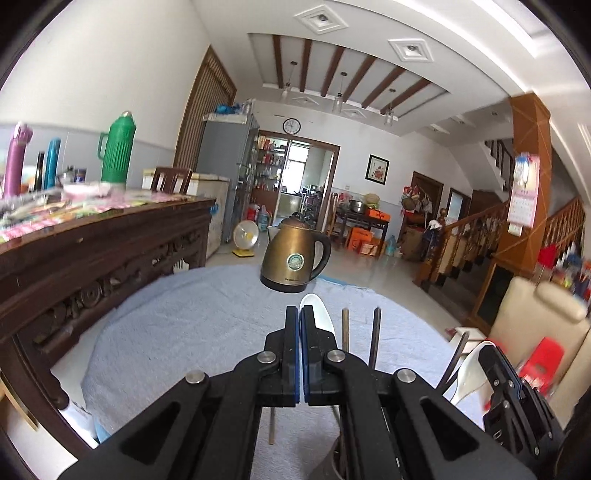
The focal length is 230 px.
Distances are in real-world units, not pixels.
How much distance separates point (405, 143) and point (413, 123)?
0.984 meters

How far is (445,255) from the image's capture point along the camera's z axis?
2797mm

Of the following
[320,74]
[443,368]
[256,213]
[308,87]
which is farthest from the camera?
[256,213]

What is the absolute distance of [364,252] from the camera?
13.976 feet

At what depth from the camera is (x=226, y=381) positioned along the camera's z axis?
66 millimetres

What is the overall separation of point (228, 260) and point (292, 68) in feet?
9.908

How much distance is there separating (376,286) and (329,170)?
2.921 m

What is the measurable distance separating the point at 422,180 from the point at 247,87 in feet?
14.263

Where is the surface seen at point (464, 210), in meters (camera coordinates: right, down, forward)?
(4.602, -1.170, 4.821)

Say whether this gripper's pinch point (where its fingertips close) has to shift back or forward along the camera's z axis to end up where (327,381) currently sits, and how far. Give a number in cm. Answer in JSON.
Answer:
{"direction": "back", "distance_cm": 6.0}

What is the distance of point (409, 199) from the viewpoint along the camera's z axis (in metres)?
4.640

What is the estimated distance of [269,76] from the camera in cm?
298.4

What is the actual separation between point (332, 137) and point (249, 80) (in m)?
2.113

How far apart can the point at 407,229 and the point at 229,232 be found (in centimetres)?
386.2

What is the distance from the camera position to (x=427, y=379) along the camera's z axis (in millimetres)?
382

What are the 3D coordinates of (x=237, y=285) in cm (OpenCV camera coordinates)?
(-17.1, 9.6, 65.5)

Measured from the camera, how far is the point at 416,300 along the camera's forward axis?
2511mm

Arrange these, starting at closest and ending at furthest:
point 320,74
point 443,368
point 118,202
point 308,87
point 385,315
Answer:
point 443,368 → point 118,202 → point 385,315 → point 320,74 → point 308,87

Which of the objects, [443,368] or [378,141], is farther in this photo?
[378,141]

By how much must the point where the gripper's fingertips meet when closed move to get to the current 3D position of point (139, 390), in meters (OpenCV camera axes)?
(-0.233, 0.170, 0.102)

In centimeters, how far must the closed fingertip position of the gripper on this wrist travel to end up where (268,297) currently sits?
51.9

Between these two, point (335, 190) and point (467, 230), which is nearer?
point (467, 230)

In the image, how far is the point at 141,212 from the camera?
17.68 inches

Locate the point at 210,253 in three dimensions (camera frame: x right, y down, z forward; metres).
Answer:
(-0.968, -0.003, 2.472)

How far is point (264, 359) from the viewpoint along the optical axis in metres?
0.076

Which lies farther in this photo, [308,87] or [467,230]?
[308,87]

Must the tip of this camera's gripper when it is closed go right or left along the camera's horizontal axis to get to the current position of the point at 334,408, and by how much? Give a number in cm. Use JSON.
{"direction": "right", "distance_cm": 6.4}
